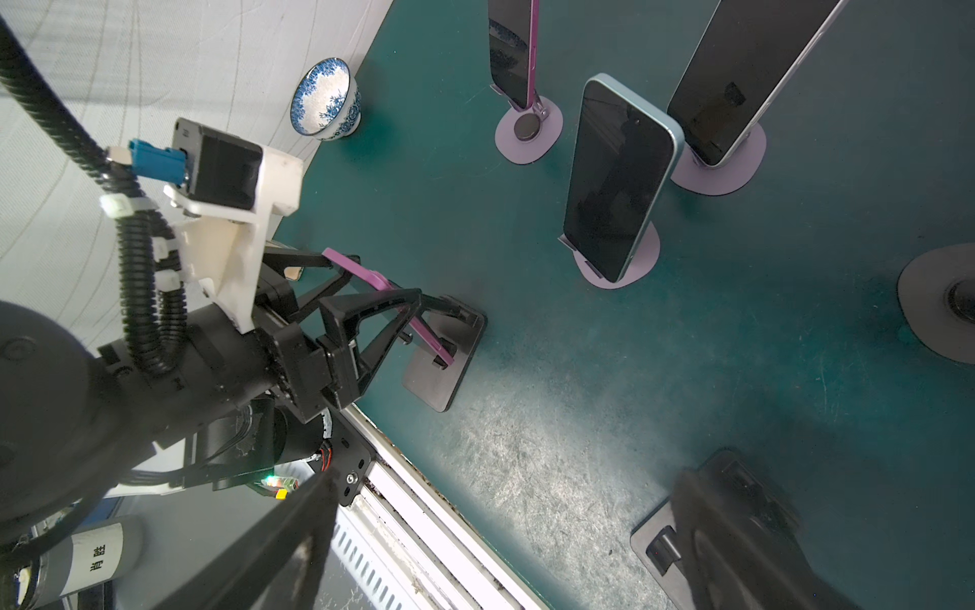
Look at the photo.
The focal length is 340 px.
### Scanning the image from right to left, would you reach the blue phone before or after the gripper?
before

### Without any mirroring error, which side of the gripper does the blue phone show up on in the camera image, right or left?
right

